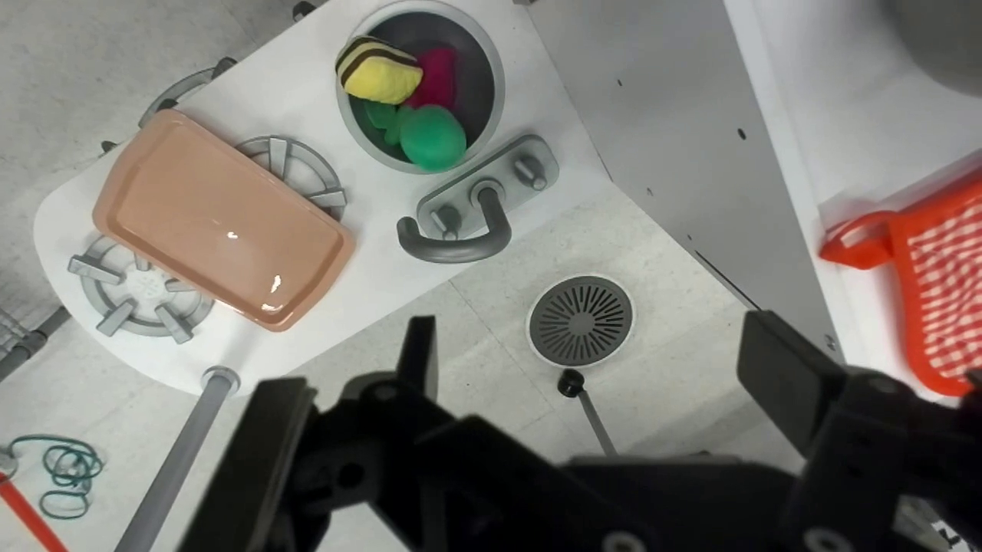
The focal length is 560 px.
the round floor drain breadth:
23 cm
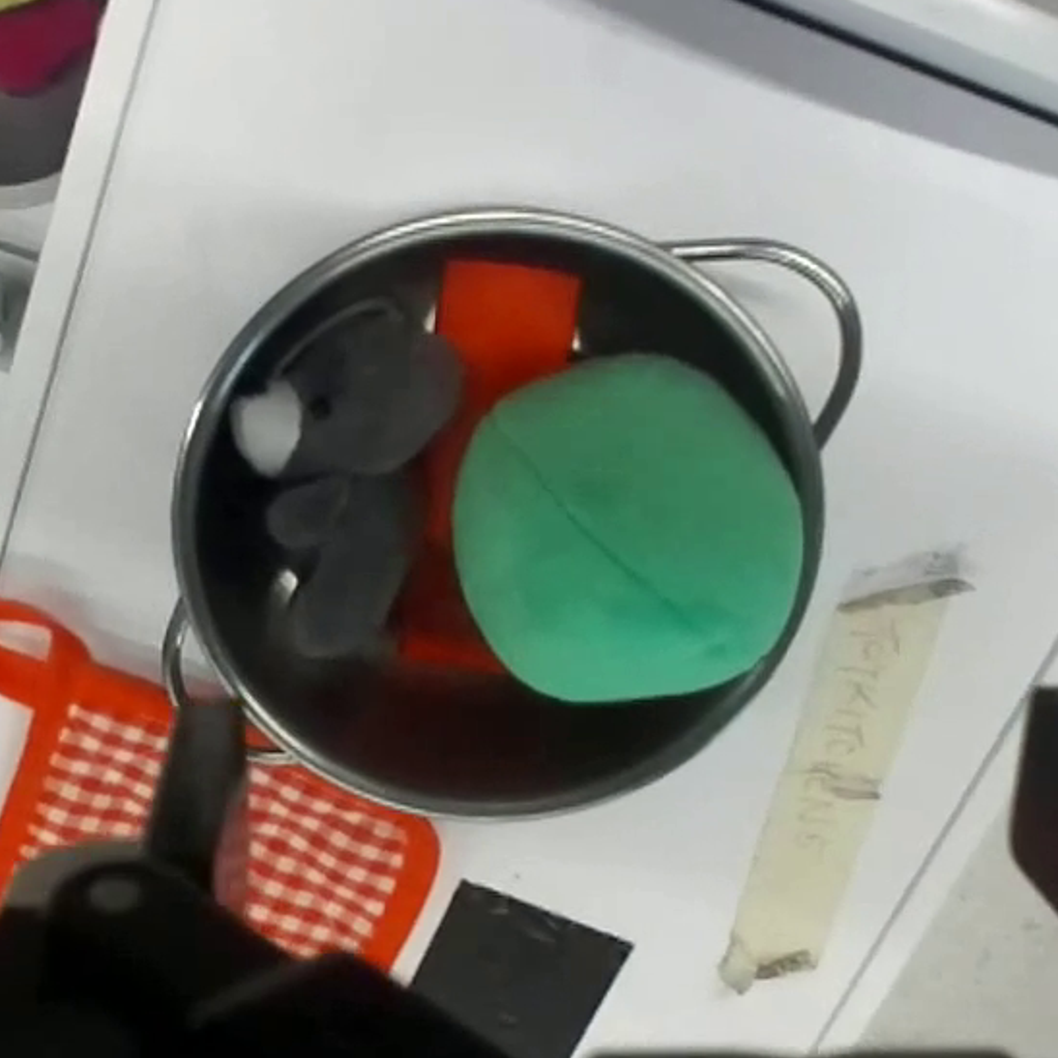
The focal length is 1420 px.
the green plush toy at (x=629, y=523) breadth:
6 cm
